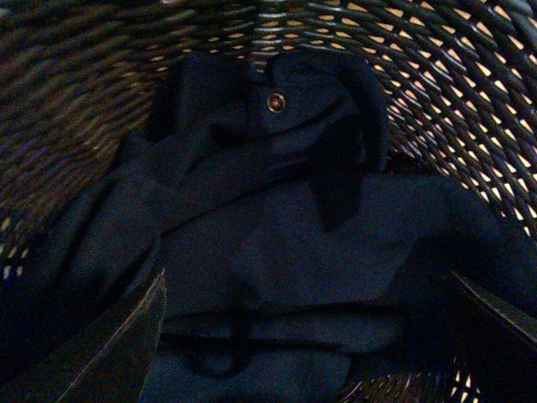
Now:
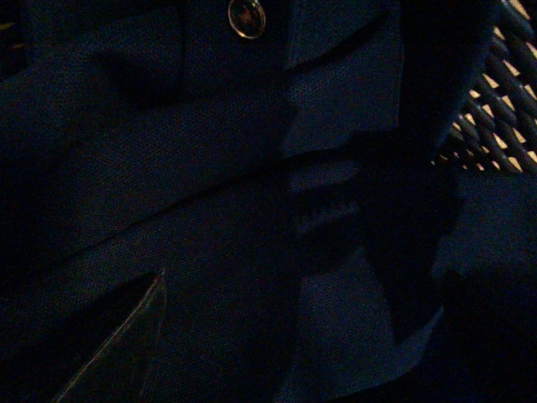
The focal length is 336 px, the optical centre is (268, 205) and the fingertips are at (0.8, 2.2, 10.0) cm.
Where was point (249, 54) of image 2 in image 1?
[277, 119]
